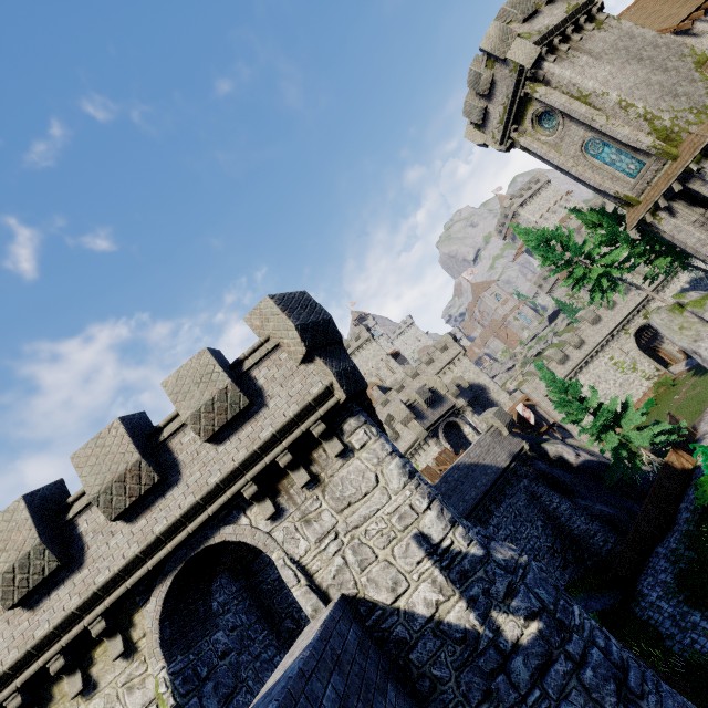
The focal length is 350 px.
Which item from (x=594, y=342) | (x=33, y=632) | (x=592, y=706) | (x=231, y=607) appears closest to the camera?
(x=592, y=706)

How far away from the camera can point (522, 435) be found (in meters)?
30.1

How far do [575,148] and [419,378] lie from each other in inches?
1334

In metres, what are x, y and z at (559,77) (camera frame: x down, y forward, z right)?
(-16.87, 21.64, 12.54)

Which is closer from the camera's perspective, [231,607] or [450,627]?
[450,627]

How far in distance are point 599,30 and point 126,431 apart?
33049 millimetres

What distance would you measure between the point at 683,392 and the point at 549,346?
42909 mm

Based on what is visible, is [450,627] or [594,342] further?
[594,342]

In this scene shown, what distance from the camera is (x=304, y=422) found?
8180mm

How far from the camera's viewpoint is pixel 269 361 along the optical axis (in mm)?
8672

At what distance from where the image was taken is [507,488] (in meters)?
24.6

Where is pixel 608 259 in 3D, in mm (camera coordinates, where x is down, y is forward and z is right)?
(-7185, 26891, 19370)

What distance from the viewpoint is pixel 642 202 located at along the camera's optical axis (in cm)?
2255

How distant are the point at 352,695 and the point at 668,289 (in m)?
59.5

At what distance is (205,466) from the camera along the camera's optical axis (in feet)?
26.2

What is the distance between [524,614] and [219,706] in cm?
659

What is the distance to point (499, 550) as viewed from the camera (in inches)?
291

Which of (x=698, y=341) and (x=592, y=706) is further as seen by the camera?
(x=698, y=341)

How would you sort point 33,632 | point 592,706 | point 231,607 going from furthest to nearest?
point 231,607
point 33,632
point 592,706

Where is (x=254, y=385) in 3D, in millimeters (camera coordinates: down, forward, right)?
(758, 8508, -2380)

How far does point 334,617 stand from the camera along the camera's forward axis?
6012 mm

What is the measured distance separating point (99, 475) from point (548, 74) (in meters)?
30.2

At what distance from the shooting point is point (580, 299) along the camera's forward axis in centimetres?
7050
